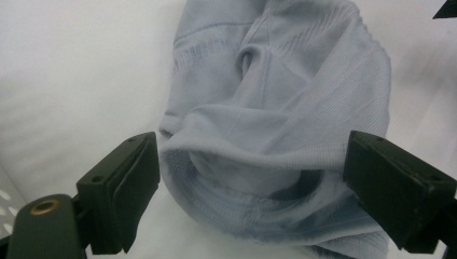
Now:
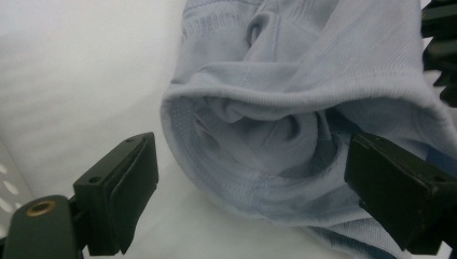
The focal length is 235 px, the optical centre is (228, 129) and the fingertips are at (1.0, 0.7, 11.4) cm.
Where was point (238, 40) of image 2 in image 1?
[229, 66]
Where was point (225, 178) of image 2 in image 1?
[220, 205]
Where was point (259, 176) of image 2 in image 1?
[251, 200]
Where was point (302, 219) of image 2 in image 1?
[291, 239]
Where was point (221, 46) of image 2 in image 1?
[212, 74]
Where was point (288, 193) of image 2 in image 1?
[278, 216]
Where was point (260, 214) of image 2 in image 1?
[253, 237]
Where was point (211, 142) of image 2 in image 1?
[205, 173]
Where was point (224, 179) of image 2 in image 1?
[219, 206]
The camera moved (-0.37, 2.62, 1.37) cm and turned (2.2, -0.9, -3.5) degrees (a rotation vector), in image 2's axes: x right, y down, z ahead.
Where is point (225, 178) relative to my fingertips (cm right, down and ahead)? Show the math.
Same point in image 1: (220, 205)
Lens distortion: small
Corrected for the turn = (220, 205) rotated by (-2.2, 0.9, 3.5) degrees = (219, 215)
Parallax in y = 215 − 178 = 37 px
Pixels from centre = 215 − 129 = 86 px
Depth = (focal length × move down − pixels from centre × move ahead) ÷ parallax = (235 × 2.62 − 86 × 1.37) ÷ 37 = (615.7 − 117.82) ÷ 37 = 497.88 ÷ 37 = 13.5 cm
Right of the camera = (x − centre x) × depth ÷ focal length = (225 − 228) × 13.5 ÷ 235 = -0.2 cm
Down from the camera = (y − centre y) × depth ÷ focal length = (178 − 129) × 13.5 ÷ 235 = 2.8 cm
From the fingertips = (right, down, depth) − fingertips = (-0.2, 2.8, 13.5) − (1.0, 0.7, 11.4) = (-1.2, 2.1, 2.1) cm
Between the fingers? no
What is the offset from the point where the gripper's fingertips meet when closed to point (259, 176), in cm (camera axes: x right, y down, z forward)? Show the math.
Same point in image 1: (251, 200)
Lens distortion: small
Corrected for the turn = (251, 200) rotated by (-2.2, 0.9, 3.5) degrees = (250, 211)
Parallax in y = 211 − 176 = 35 px
Pixels from centre = 211 − 129 = 82 px
Depth = (focal length × move down − pixels from centre × move ahead) ÷ parallax = (235 × 2.62 − 82 × 1.37) ÷ 35 = (615.7 − 112.34) ÷ 35 = 503.36 ÷ 35 = 14.4 cm
Right of the camera = (x − centre x) × depth ÷ focal length = (259 − 228) × 14.4 ÷ 235 = 1.9 cm
Down from the camera = (y − centre y) × depth ÷ focal length = (176 − 129) × 14.4 ÷ 235 = 2.9 cm
From the fingertips = (right, down, depth) − fingertips = (1.9, 2.9, 14.4) − (1.0, 0.7, 11.4) = (0.9, 2.2, 3.0) cm
Between the fingers? no
